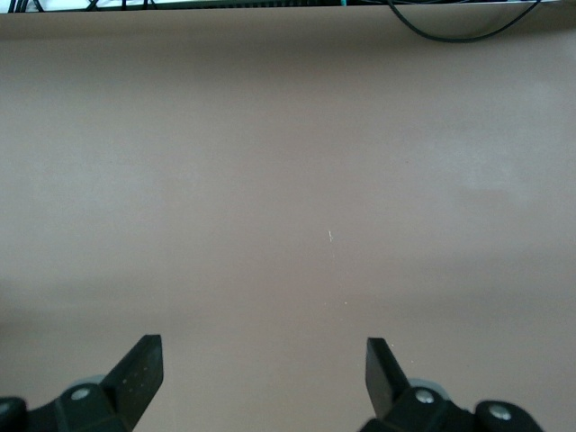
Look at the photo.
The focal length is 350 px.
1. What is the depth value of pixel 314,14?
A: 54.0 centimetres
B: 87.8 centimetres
A
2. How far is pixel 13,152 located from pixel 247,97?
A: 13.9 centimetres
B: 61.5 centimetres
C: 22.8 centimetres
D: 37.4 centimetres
D
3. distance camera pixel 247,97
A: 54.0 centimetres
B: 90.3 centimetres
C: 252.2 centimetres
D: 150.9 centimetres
A
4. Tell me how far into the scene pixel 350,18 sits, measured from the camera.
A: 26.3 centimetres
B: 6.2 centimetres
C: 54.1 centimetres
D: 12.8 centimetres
C
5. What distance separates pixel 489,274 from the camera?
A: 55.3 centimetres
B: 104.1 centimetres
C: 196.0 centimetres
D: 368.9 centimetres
A
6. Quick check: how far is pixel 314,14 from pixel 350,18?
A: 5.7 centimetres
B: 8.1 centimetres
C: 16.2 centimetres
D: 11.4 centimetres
A
